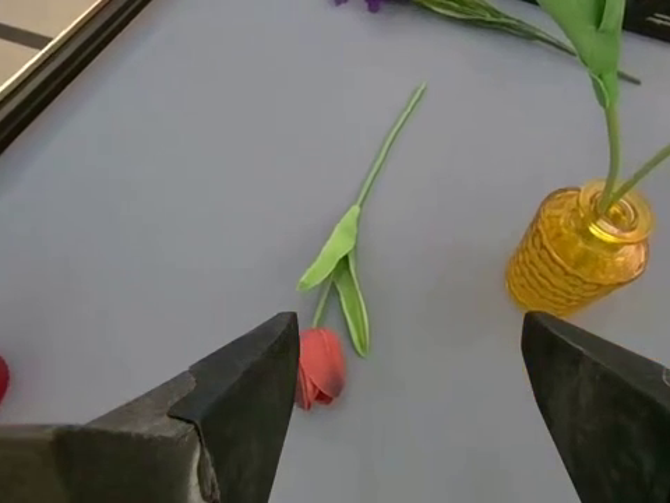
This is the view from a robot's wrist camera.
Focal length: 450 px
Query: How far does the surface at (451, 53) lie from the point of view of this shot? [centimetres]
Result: About 47.5cm from the camera.
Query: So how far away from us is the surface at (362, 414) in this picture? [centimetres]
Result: Estimated at 28.5cm.
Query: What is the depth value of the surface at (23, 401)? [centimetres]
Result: 27.8cm, roughly.
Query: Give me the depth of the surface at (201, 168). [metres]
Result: It's roughly 0.375m from the lens.
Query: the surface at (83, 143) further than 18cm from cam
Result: yes
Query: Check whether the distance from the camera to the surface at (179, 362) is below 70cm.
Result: yes
